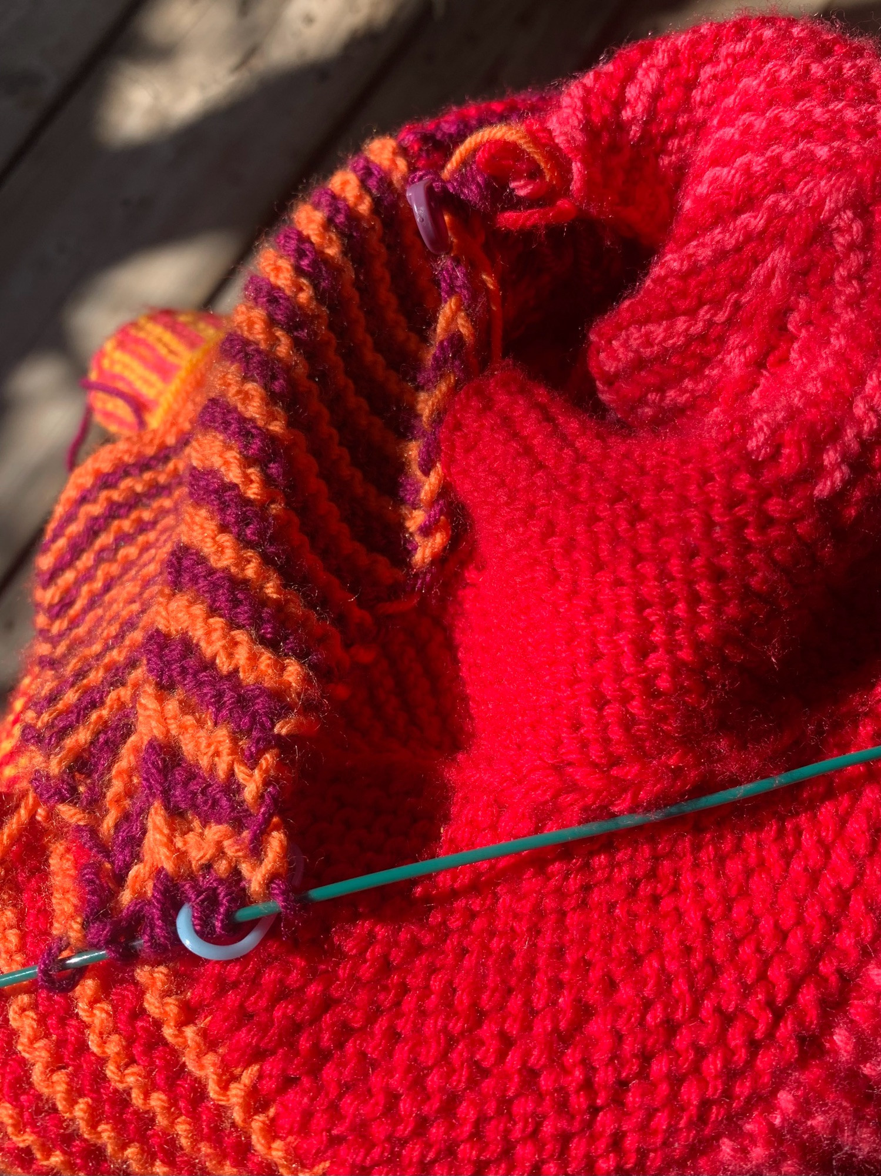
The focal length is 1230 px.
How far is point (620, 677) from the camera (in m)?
0.307
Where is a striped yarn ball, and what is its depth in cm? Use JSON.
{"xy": [149, 368], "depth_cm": 44.9}
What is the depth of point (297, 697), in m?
0.314
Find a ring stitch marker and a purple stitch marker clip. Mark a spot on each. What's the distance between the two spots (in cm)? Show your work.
Ring stitch marker: at (218, 948), depth ≈ 30.4 cm
Purple stitch marker clip: at (429, 216), depth ≈ 33.1 cm
Gap across the image ≈ 19.6 cm
Depth gap = 33.1 − 30.4 = 2.7 cm
Straight-line distance = √(gap across the image² + depth gap²) = √(19.6² + 2.7²) = 19.8 cm
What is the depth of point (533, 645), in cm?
32.6
